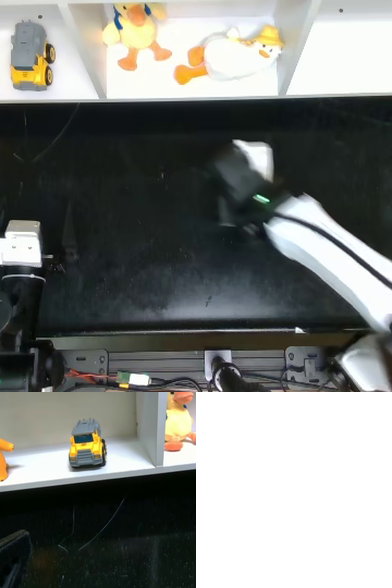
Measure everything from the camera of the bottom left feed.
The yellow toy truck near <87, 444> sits 0.293 m from the camera.
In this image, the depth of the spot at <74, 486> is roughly 0.458 m.
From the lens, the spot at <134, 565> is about 0.250 m away.
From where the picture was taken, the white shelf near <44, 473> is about 0.325 m away.
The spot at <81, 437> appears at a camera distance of 0.296 m.
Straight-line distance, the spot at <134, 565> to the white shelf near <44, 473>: 0.216 m.
